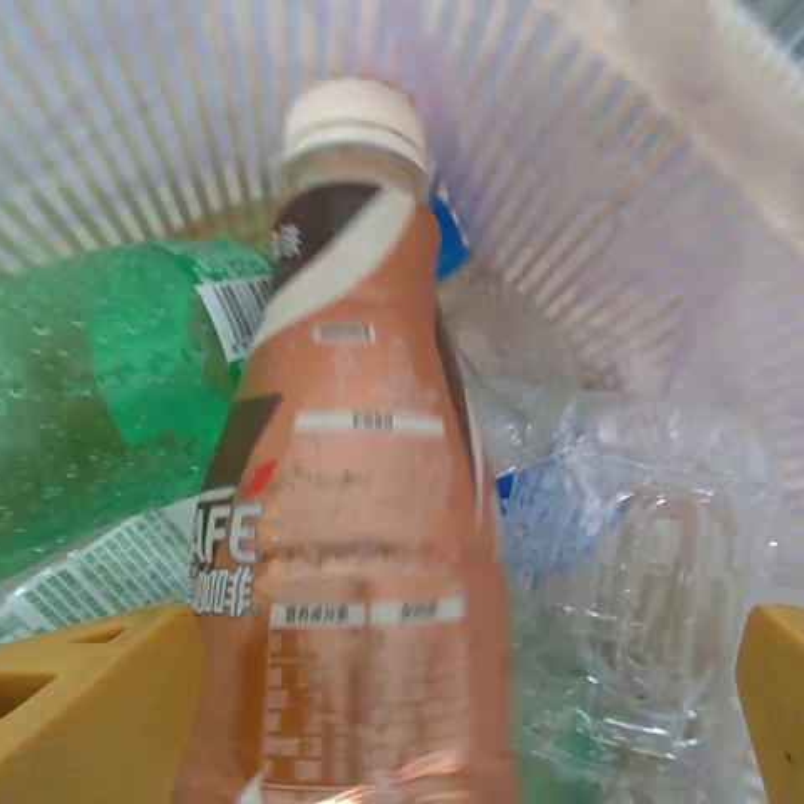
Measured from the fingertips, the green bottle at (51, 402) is 8.4 centimetres away.
